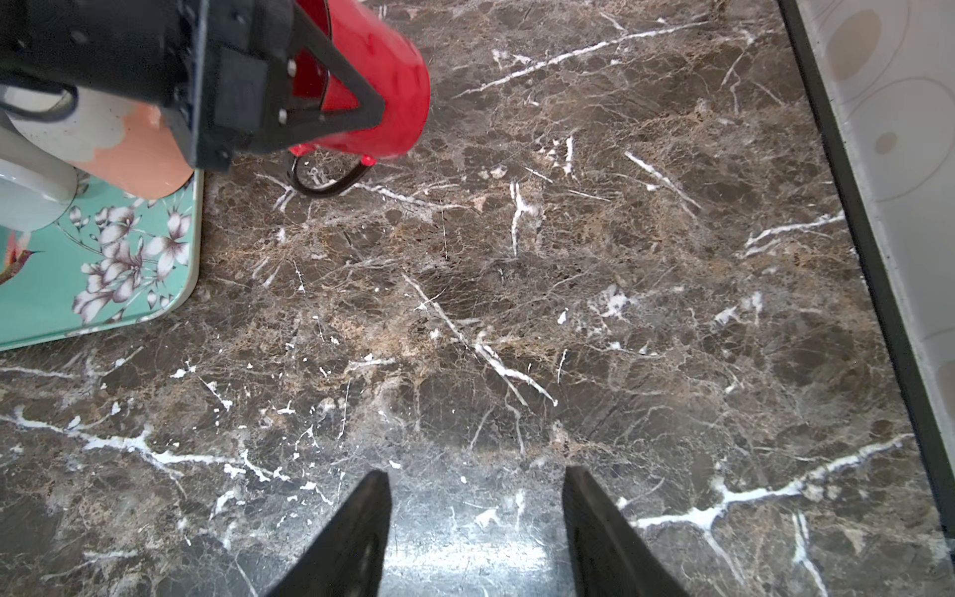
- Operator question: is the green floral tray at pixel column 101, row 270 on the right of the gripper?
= no
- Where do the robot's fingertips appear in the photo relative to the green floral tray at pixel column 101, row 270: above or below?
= below
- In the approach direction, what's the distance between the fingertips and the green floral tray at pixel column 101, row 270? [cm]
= 25.0
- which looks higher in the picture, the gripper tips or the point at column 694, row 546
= the gripper tips
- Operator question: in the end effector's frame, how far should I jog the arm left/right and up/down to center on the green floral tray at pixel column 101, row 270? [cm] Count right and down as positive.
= [-37.2, 4.1]
